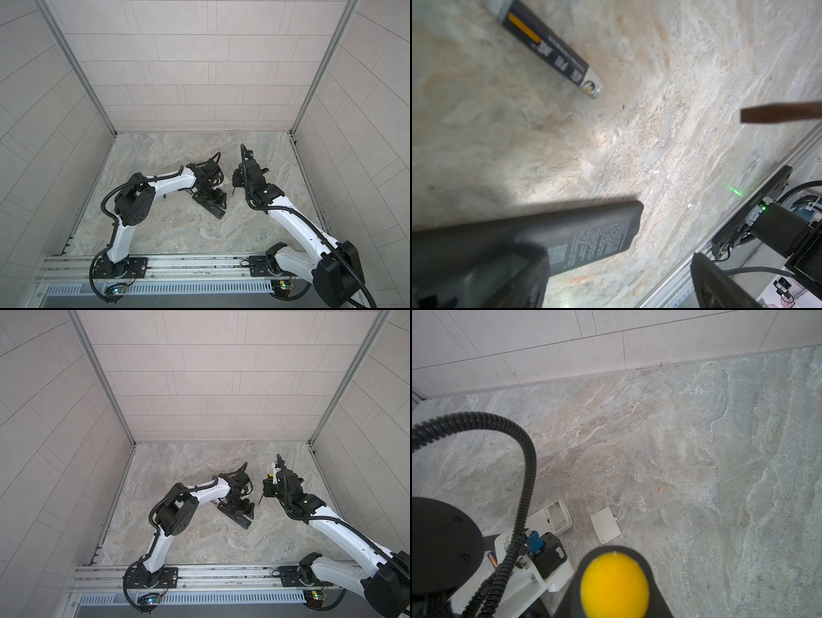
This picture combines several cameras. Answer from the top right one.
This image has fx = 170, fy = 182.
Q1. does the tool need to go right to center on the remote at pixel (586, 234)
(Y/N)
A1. N

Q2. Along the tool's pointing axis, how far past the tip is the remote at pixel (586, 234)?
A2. 0.6 inches

